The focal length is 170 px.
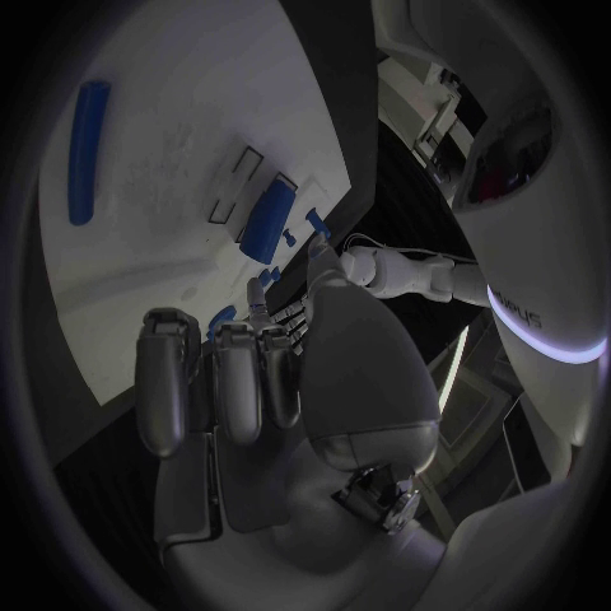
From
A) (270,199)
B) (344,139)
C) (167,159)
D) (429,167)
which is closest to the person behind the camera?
(167,159)

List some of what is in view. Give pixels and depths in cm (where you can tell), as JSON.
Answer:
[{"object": "bar", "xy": [85, 134]}, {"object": "block", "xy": [267, 220], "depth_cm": 13.7}]

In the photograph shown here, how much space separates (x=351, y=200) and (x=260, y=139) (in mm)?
338

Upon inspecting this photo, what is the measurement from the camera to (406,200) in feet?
3.325

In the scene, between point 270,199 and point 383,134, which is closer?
point 270,199

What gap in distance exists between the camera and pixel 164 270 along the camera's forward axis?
0.125 metres

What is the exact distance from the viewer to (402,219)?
1.063 metres

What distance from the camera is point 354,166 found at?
0.253m

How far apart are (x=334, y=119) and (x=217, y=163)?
4.97 inches

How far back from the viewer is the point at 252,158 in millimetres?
102

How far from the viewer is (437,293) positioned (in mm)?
451

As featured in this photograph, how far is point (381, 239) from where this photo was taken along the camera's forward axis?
116.8 cm

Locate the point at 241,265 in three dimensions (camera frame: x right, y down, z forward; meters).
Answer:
(-0.086, -0.045, 0.233)

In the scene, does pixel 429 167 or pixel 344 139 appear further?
pixel 429 167

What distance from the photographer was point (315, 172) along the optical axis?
0.189m

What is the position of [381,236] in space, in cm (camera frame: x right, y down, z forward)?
(60.1, -41.3, 116.6)

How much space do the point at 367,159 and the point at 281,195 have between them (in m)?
0.243

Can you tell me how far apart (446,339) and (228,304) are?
1539 millimetres
